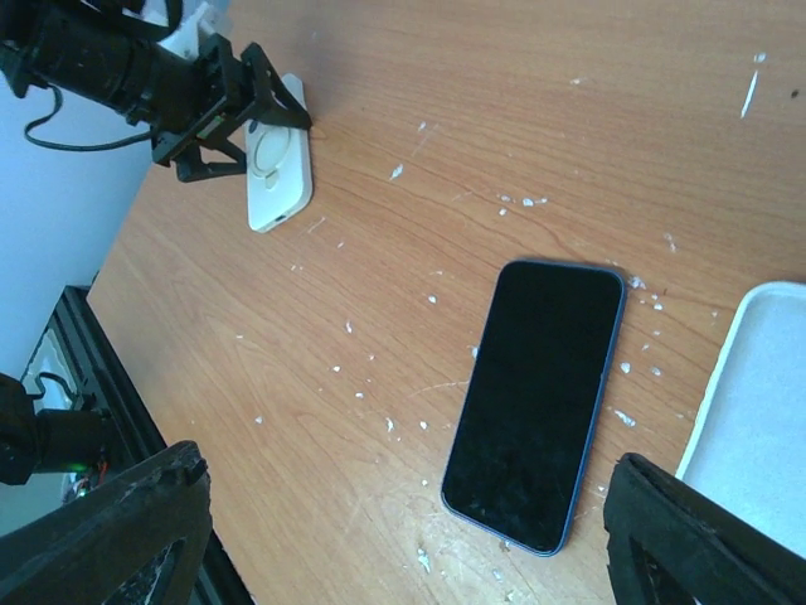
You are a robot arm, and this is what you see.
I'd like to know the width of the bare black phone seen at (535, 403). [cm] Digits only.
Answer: 7.0
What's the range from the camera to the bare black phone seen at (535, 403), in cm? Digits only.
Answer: 25.6
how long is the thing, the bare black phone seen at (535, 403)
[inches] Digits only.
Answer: 5.8
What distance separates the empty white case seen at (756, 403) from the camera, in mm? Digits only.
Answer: 206
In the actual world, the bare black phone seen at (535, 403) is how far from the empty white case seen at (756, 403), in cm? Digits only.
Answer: 9.5
